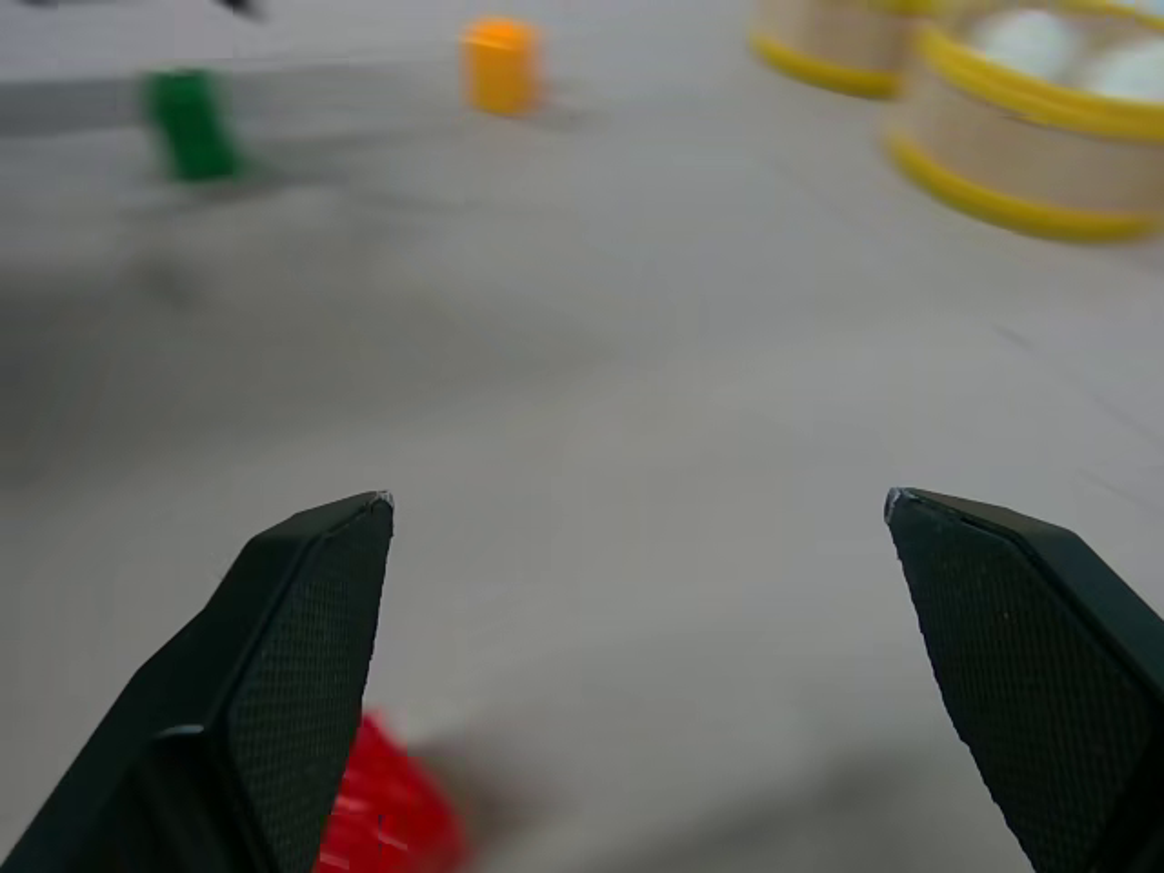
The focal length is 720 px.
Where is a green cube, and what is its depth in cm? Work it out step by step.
Pixel: (191, 122)
Edge pixels: (159, 137), (221, 115)
Size in the image = sqrt((221 - 159)^2 + (137 - 115)^2) = 66 px
Real size ≈ 2.9 cm
Distance from the camera = focal length * real size / size in the image = 720 * 2.9 / 66 = 31.6 cm
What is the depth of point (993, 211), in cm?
36.8
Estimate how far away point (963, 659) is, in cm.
8.3
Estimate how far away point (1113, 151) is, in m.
0.340
